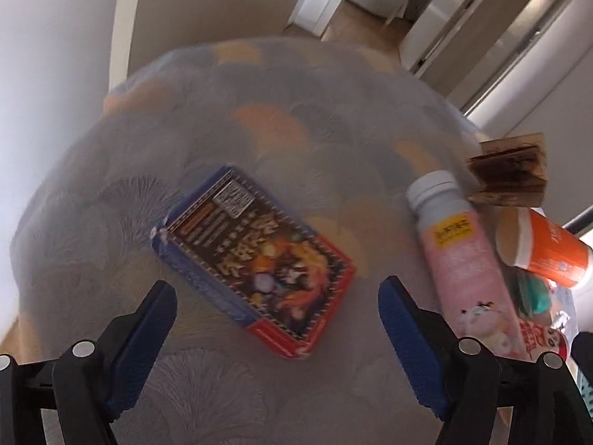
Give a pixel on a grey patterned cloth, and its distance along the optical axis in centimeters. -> <227, 428>, 12.1 centimetres
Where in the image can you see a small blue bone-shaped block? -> I don't see the small blue bone-shaped block anywhere in the frame.
